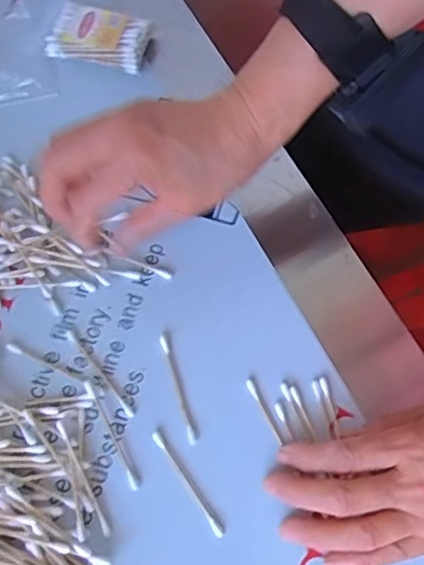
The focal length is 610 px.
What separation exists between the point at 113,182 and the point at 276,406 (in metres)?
0.167

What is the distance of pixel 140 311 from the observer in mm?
421

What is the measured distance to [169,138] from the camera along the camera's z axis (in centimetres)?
34.1

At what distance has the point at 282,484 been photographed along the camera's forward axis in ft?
1.168

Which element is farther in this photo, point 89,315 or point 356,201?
point 356,201

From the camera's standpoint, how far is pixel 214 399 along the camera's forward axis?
39.3 cm

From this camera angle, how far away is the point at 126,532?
14.50 inches

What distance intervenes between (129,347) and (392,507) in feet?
0.621

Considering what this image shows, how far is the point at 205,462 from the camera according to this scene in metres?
0.379

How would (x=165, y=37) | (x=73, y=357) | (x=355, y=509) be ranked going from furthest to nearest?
(x=165, y=37) → (x=73, y=357) → (x=355, y=509)

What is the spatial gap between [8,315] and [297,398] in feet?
0.646

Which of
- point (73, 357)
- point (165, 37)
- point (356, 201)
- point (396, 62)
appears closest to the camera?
point (396, 62)

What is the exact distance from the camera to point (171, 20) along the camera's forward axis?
52.1 cm

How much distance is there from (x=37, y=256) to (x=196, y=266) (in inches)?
4.15

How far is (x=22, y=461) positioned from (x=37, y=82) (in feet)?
0.942

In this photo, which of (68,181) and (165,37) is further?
(165,37)

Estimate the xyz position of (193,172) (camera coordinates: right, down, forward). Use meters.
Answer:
(-0.008, -0.064, 0.351)

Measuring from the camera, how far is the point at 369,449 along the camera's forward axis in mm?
336

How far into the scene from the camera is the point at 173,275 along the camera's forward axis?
429 millimetres

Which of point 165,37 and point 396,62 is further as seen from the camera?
point 165,37

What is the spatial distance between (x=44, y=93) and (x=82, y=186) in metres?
0.178

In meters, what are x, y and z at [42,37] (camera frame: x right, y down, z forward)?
(-0.131, -0.196, 0.504)

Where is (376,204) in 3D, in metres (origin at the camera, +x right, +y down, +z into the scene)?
(0.162, -0.078, 0.579)
